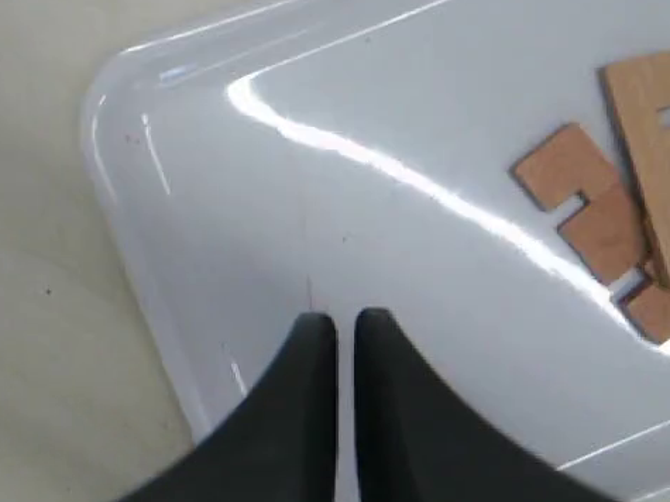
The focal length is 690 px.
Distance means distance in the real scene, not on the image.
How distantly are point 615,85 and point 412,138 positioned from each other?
0.068 m

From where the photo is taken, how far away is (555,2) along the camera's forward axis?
0.223 meters

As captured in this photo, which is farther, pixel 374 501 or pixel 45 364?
pixel 45 364

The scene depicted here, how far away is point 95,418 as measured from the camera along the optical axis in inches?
8.90

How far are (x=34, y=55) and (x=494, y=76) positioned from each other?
146 millimetres

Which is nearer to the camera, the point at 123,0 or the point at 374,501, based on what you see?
the point at 374,501

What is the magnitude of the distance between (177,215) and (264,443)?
15.3cm

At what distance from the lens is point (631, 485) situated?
0.783ft

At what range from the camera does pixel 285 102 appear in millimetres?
219

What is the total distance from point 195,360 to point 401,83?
0.363 feet

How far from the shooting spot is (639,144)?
225 millimetres

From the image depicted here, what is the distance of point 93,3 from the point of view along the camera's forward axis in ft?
0.698

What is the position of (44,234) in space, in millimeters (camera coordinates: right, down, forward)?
(-92, -5, 219)

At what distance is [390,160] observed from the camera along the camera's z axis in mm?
224

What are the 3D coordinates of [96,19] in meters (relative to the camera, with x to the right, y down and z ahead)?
(-0.075, -0.073, 0.213)

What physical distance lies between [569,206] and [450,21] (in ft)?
0.236

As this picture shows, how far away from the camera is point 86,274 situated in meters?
0.221

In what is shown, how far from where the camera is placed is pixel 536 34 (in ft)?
0.734

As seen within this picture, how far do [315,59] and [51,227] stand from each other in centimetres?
9.9

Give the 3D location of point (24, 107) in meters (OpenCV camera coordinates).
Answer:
(-0.097, -0.045, 0.215)

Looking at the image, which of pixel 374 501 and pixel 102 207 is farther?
pixel 102 207
